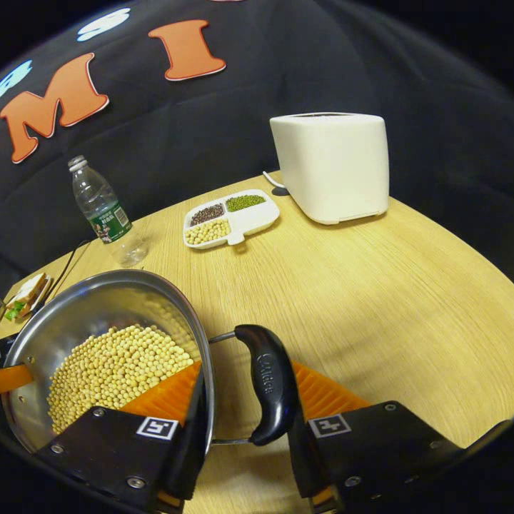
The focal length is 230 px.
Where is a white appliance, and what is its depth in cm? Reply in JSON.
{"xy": [332, 164], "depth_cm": 21.4}
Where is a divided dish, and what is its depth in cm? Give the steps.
Pixel: (232, 218)
Edges: (182, 235), (277, 205)
Size in the image = √((277 − 182)² + (235 − 205)²) = 100 px
True size ≈ 15.3 cm
Depth = focal length × true size ÷ size in the image = 230 × 15.3 ÷ 100 = 35.2 cm
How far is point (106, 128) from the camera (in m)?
0.405
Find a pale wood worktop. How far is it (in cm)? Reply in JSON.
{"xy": [389, 299], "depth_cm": 17.0}
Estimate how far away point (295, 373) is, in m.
0.109
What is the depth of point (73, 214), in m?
0.514
